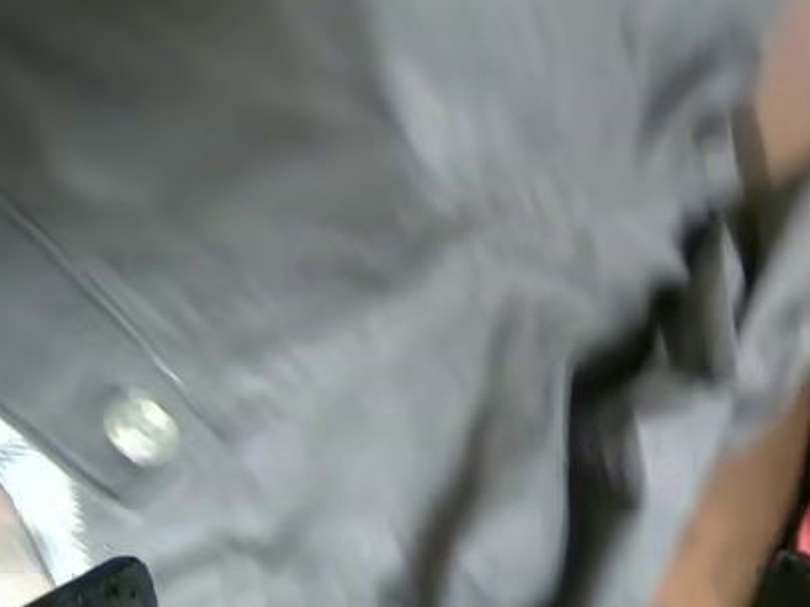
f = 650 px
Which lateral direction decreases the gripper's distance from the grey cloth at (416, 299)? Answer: left
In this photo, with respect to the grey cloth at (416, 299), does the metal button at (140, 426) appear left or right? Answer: left
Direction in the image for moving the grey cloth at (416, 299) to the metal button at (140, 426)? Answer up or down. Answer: down
